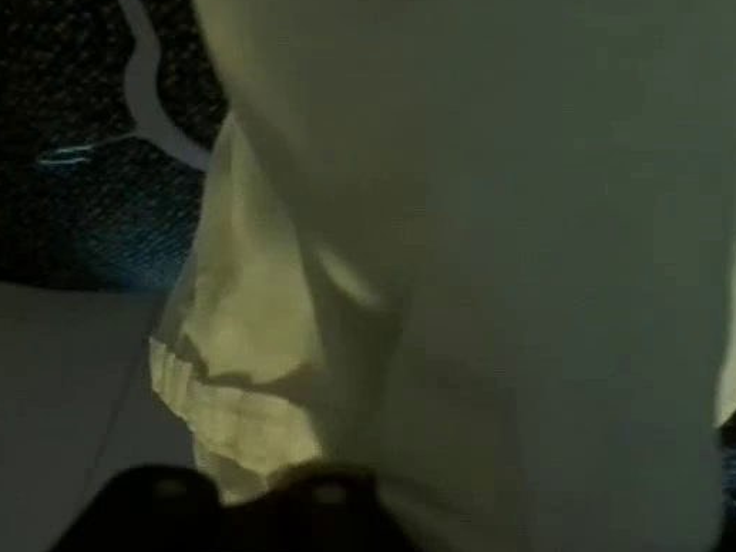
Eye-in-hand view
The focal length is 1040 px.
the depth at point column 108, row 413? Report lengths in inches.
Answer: 43.6 inches
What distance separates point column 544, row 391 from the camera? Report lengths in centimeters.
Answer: 11.3 centimeters
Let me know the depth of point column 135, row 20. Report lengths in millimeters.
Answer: 591 millimeters
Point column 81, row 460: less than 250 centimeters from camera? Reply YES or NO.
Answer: YES
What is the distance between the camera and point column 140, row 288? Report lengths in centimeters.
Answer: 94.1 centimeters
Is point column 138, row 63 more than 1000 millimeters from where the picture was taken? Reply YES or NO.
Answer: NO
